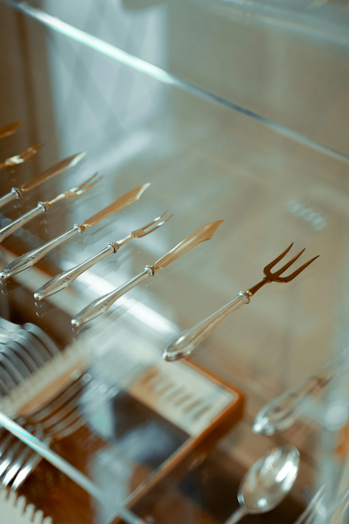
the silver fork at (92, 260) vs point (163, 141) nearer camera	the silver fork at (92, 260)
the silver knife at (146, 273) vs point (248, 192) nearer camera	the silver knife at (146, 273)
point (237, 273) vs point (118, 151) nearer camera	point (237, 273)
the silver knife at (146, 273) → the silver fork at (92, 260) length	49mm
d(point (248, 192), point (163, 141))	128mm
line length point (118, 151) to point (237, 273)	222mm
